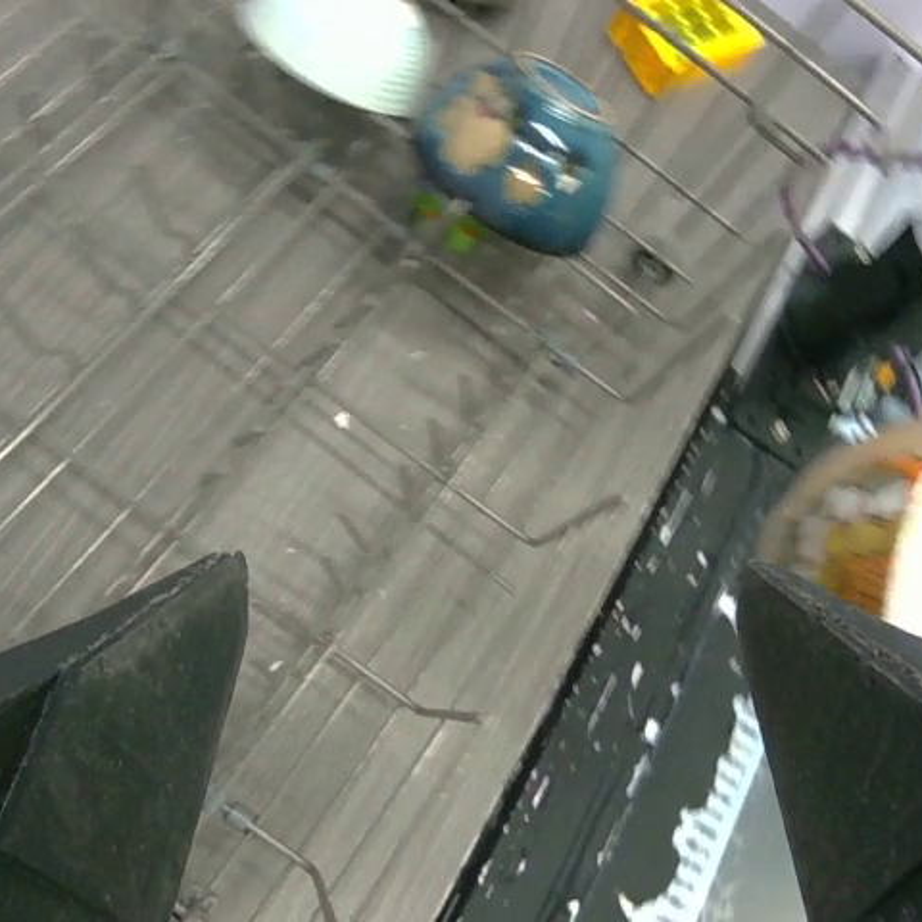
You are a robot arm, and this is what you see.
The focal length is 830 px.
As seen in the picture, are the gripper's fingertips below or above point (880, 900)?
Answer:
In the picture, the gripper's fingertips are above point (880, 900).
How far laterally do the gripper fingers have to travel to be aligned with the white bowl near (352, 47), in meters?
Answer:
Maybe 0.078 meters left.
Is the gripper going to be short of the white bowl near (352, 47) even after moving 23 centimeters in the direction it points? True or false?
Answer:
True
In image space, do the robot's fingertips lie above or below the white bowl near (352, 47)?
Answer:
The robot's fingertips appear below the white bowl near (352, 47) in the photo.
